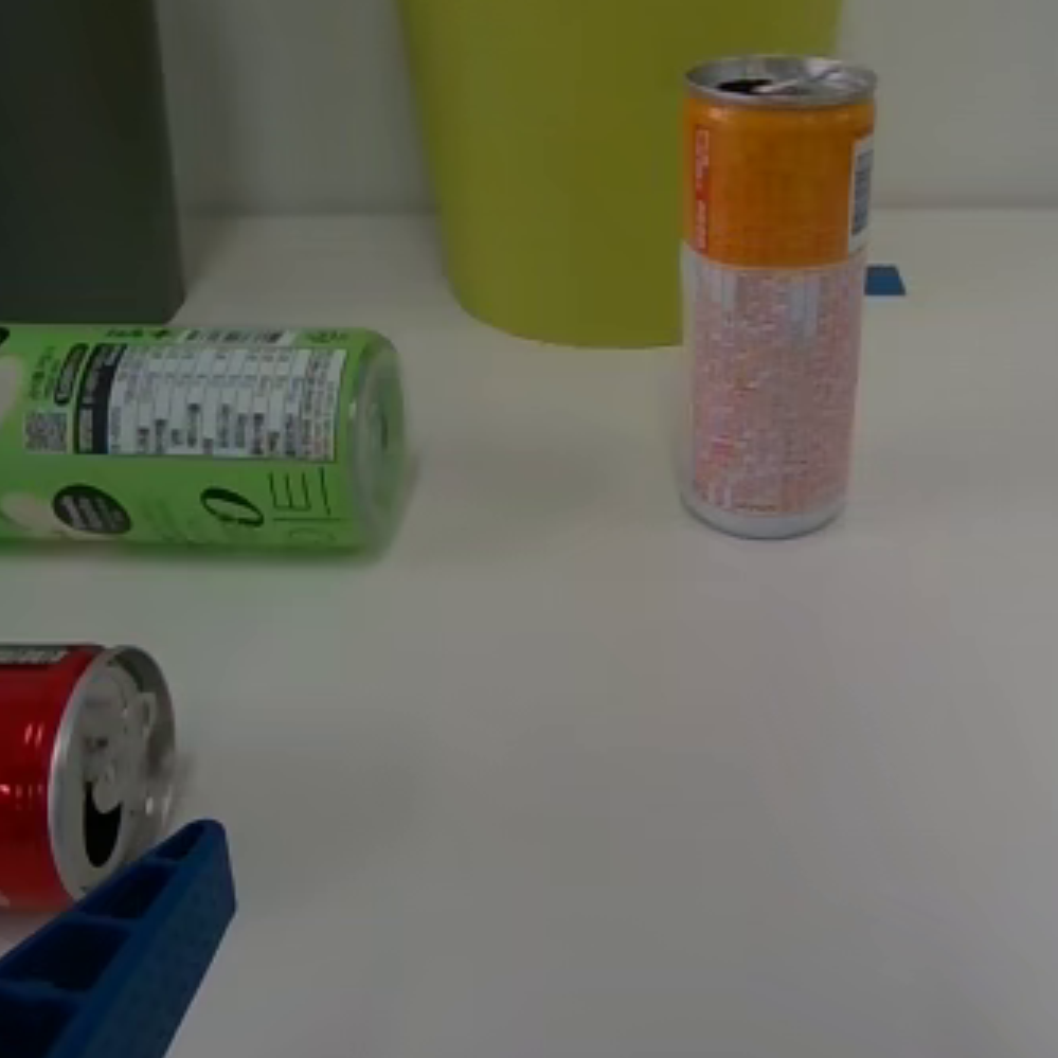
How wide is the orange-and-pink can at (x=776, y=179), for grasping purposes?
about 5.0 cm

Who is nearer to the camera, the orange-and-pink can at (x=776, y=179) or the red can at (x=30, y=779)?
the red can

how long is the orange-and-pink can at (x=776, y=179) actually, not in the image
about 13.9 cm

